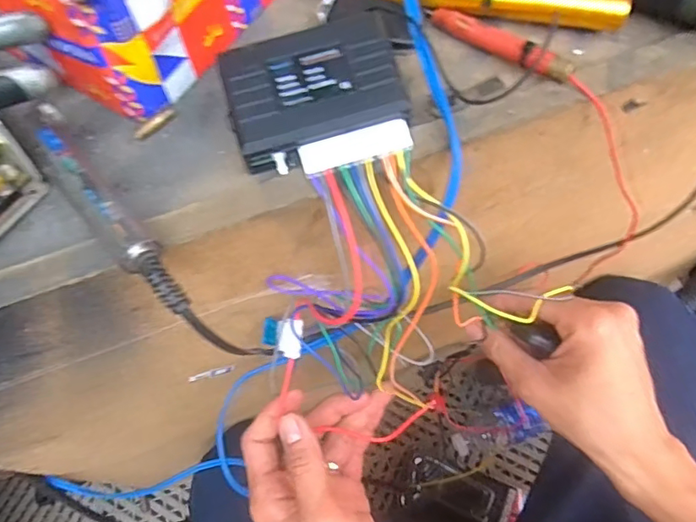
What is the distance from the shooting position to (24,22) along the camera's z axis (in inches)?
9.57

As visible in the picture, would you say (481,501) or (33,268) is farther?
(481,501)

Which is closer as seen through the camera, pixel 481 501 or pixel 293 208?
pixel 293 208

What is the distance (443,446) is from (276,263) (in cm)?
62.0

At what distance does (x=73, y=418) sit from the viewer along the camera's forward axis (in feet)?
1.382

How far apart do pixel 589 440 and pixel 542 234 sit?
6.83 inches

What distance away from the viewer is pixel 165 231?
256 mm

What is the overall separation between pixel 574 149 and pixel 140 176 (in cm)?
24.7

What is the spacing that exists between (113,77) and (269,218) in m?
0.104

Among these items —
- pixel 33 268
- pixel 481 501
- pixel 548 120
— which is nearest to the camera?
pixel 33 268

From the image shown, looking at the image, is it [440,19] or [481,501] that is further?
[481,501]

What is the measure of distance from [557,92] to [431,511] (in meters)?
0.687

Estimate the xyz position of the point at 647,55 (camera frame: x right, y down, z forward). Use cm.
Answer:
(15.8, -10.8, 29.2)

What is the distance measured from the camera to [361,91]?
0.263 m

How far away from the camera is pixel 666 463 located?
1.140ft

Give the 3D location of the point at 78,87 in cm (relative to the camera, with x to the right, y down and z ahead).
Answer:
(-15.2, -9.8, 30.6)

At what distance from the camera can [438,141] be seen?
27.4cm

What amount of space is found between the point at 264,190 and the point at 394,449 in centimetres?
68.5

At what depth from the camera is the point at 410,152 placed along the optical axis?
268 millimetres

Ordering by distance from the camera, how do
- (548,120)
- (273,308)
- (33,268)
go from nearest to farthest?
(33,268) < (548,120) < (273,308)

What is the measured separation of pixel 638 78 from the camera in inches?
11.22

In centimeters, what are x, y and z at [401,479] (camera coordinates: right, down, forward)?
(8.3, 33.7, 83.7)

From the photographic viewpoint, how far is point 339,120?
263mm
